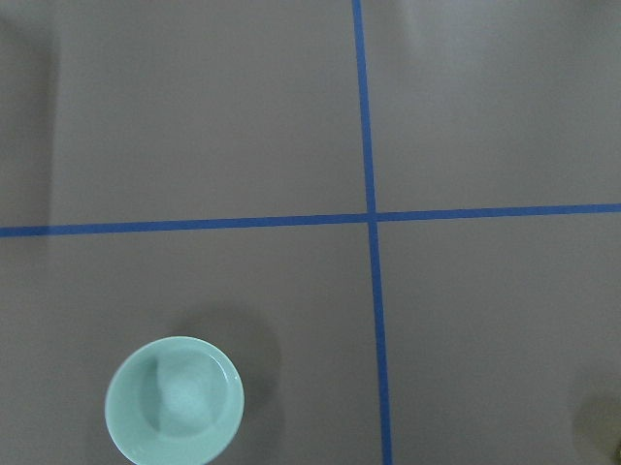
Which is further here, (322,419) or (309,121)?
(309,121)

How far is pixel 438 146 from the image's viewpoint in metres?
0.509

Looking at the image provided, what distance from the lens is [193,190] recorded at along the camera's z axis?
1.547ft

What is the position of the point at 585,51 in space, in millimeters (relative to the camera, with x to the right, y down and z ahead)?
(335, -224, 547)

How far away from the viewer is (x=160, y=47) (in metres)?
0.487

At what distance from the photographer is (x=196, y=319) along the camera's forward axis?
1.494 feet

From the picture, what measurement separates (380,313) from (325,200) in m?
0.134

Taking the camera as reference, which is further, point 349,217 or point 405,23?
point 405,23

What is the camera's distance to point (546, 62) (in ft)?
1.770

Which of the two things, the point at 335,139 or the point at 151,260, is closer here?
the point at 151,260

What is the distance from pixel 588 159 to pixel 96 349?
22.76 inches

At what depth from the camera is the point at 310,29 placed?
1.675ft

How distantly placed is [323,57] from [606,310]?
1.402 feet

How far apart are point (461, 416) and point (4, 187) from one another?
1.713 feet

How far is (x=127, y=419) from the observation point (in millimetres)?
418

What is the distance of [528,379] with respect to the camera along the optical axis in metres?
0.485

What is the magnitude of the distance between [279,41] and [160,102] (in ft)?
0.486

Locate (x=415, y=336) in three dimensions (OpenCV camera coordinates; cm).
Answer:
(11.1, 10.8, 47.8)

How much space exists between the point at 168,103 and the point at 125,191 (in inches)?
4.11

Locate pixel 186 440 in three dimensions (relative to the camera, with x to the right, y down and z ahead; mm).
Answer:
(-120, 199, 437)

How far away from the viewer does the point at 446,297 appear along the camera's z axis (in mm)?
487
